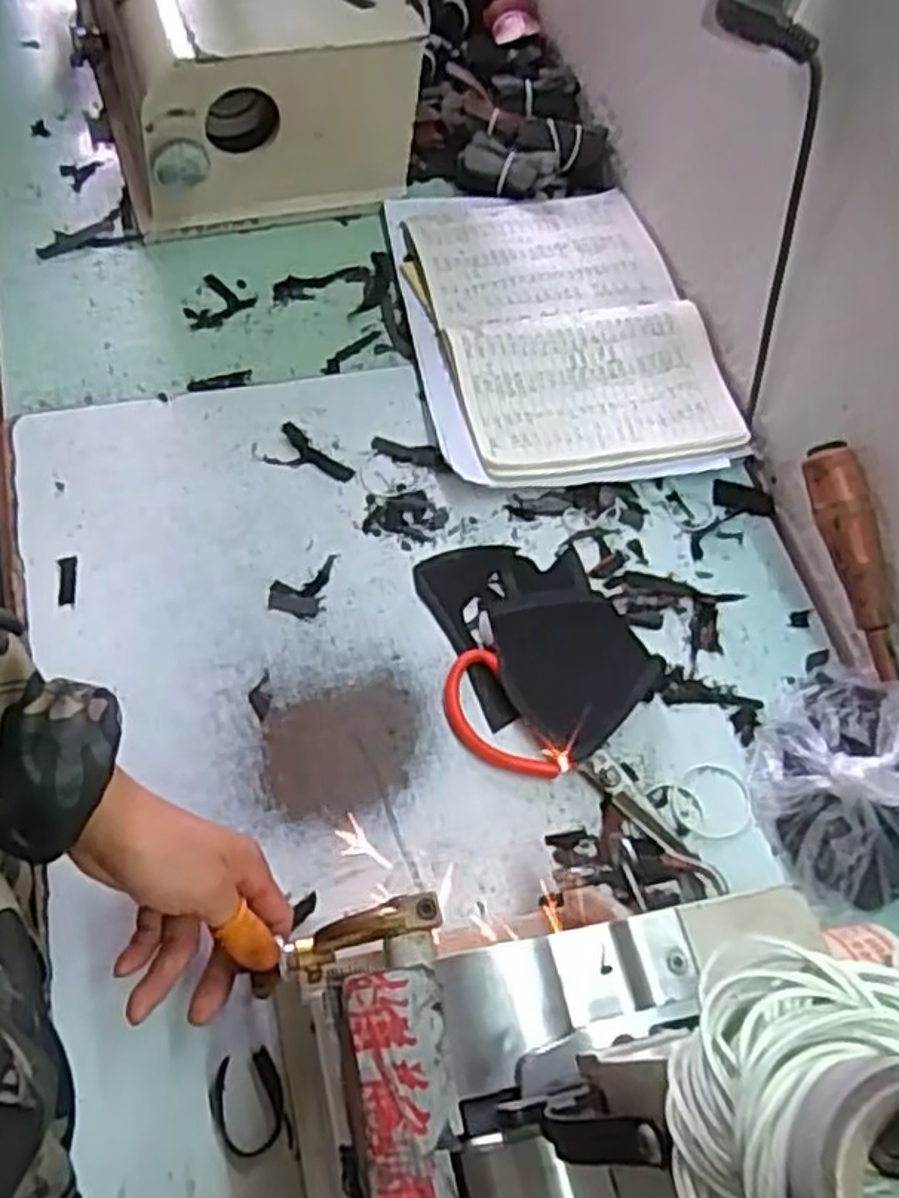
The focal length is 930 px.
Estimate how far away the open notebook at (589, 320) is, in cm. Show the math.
Edges: (387, 204), (749, 451)
Real size ≈ 34.9 cm
Size in pixels = √((749 − 387)² + (451 − 204)²) = 438 px
Distance = focal length × real size ÷ size in pixels = 930 × 34.9 ÷ 438 = 74.1 cm
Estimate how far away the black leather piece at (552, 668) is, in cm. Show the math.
Edges: (439, 553), (591, 756)
Real size ≈ 16.8 cm
Size in pixels = √((591 − 439)² + (756 − 553)²) = 254 px
Distance = focal length × real size ÷ size in pixels = 930 × 16.8 ÷ 254 = 61.5 cm
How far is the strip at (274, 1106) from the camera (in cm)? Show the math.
Edges: (252, 1051), (251, 1160)
Real size ≈ 5.7 cm
Size in pixels = √((252 − 251)² + (1160 − 1051)²) = 109 px
Distance = focal length × real size ÷ size in pixels = 930 × 5.7 ÷ 109 = 48.6 cm
